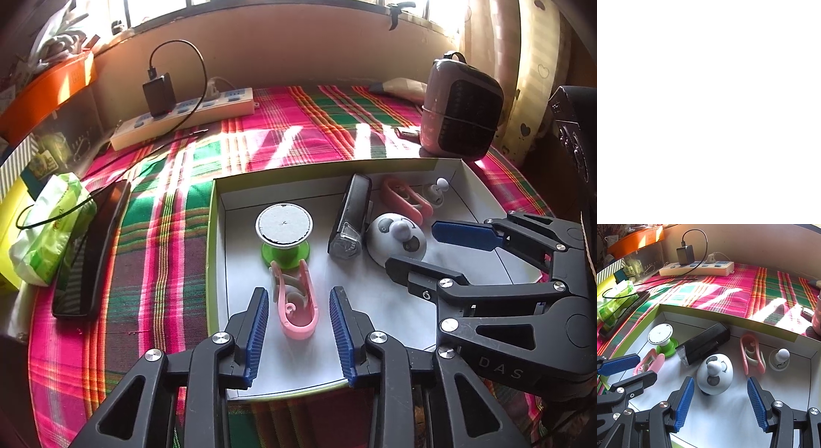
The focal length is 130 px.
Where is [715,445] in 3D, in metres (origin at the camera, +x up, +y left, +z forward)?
(-0.100, -0.003, 0.086)

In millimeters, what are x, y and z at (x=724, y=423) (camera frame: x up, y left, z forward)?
(-83, -14, 99)

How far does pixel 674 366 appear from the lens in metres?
0.151

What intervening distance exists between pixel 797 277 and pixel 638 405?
1.680 feet

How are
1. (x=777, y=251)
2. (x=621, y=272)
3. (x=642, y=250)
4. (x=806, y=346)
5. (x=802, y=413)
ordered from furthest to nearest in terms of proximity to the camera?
(x=621, y=272)
(x=642, y=250)
(x=777, y=251)
(x=806, y=346)
(x=802, y=413)

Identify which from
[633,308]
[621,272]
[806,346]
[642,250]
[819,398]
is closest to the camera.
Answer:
[819,398]

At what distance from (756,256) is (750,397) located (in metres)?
0.460

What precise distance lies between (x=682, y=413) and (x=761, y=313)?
187 millimetres

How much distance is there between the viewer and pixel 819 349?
10.7 centimetres

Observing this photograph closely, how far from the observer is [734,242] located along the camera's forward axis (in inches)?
14.57

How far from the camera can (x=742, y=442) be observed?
0.083m

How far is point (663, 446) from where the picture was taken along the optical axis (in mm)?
40

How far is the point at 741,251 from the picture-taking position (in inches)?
15.13

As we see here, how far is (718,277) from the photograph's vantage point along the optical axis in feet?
1.027

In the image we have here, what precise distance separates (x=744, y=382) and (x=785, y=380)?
1.88 inches

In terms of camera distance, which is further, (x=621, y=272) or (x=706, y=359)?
(x=621, y=272)

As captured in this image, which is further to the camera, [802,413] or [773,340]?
[773,340]

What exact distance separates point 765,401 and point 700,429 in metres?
0.071

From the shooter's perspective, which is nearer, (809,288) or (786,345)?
(786,345)

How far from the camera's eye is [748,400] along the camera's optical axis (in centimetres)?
11.1

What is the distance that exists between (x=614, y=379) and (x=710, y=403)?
139 millimetres

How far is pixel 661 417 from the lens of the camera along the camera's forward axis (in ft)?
0.201

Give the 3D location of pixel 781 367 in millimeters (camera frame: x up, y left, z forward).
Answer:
(-33, -78, 119)
